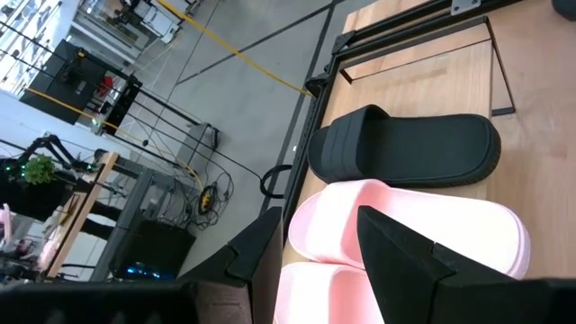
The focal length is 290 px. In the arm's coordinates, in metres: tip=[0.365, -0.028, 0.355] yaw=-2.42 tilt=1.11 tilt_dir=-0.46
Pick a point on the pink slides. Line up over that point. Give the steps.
Pink slides: pixel (450, 223)
Where the gripper would land: (487, 322)
Offset right in the image ≈ 0.019 m (as if seen from straight overhead; perspective puts the point's pixel left of the landing spot)
Offset up in the image ≈ 0.059 m
Image right, in the arm's axes = (cos(yaw), sin(yaw)) = (cos(-2.42), sin(-2.42)) = (-0.751, -0.661)
Image up, in the arm's axes = (-sin(yaw), cos(yaw)) = (0.661, -0.751)
Move = offset right · image right + offset up · image up = 0.019 · (-0.751, -0.661) + 0.059 · (0.661, -0.751) = (0.025, -0.057) m
Goal = tip + move = (0.365, -0.028) + (0.025, -0.057) = (0.390, -0.085) m
Length of the move = √(0.025² + (-0.057)²) = 0.062 m
Already lined up (within 0.02 m)? 0.062 ≥ 0.02, so no
